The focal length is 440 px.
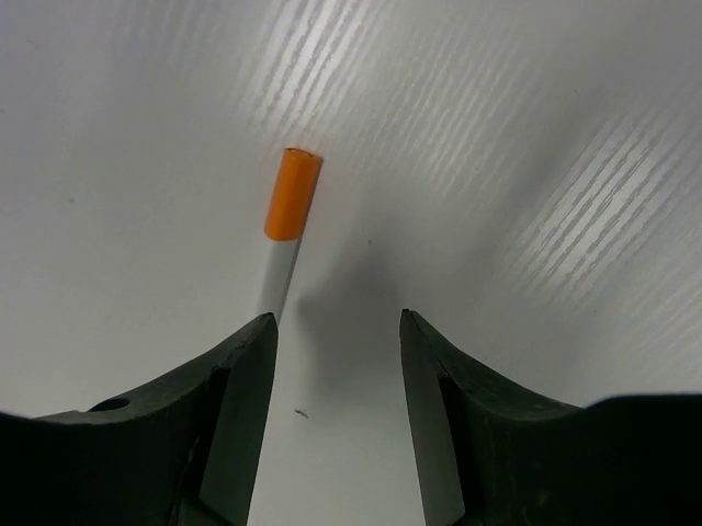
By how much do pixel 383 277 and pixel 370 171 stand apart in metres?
0.04

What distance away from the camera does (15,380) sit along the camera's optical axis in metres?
0.21

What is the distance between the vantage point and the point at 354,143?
0.15 m

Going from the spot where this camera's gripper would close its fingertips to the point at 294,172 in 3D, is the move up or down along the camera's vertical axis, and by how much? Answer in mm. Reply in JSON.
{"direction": "up", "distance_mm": 51}

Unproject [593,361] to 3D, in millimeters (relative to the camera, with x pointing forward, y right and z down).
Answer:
(161, 90, 36)

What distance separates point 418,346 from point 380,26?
9.8 centimetres

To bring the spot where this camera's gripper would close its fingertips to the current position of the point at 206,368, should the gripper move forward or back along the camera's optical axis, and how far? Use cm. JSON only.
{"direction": "back", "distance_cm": 5.5}

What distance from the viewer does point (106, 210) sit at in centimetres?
17.0

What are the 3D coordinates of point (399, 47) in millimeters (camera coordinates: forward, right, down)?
(135, 15, -69)

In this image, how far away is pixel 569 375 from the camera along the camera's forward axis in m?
0.16

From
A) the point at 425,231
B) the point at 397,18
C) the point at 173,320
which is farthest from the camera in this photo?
the point at 173,320

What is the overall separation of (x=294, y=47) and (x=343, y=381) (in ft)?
0.42

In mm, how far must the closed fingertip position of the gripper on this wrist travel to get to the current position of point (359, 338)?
26

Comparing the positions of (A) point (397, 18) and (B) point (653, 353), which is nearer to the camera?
(A) point (397, 18)

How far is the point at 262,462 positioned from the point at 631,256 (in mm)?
176

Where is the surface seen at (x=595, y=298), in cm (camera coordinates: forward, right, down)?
(15.3, 8.6, 1.2)

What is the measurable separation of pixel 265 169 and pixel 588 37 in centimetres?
11.0

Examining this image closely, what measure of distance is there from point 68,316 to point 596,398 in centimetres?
22.3

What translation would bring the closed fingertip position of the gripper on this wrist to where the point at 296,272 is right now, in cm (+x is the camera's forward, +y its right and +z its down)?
(1.7, -1.6, -1.7)

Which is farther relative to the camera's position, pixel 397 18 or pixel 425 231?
pixel 425 231

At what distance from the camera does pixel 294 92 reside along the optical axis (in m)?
0.14

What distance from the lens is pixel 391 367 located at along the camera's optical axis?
175mm

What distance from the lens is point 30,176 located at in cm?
17.0

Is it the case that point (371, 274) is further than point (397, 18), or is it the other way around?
point (371, 274)

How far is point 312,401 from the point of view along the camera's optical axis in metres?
0.19

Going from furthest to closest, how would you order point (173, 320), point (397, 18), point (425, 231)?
point (173, 320) → point (425, 231) → point (397, 18)

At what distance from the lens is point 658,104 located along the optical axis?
130 mm
